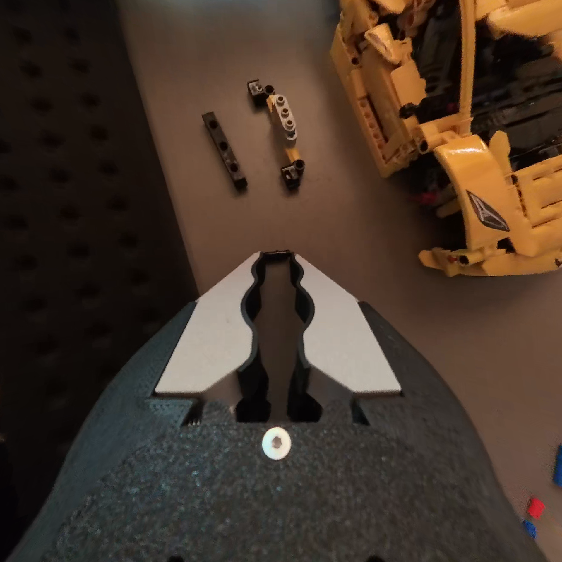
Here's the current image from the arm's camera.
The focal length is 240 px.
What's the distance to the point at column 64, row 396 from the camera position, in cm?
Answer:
11.4 cm
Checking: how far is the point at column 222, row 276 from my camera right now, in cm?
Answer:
15.1 cm
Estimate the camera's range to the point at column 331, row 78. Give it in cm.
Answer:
17.0 cm
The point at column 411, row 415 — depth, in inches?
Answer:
2.3 in
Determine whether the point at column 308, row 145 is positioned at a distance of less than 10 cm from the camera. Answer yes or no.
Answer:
No
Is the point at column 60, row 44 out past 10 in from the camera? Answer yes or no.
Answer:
No
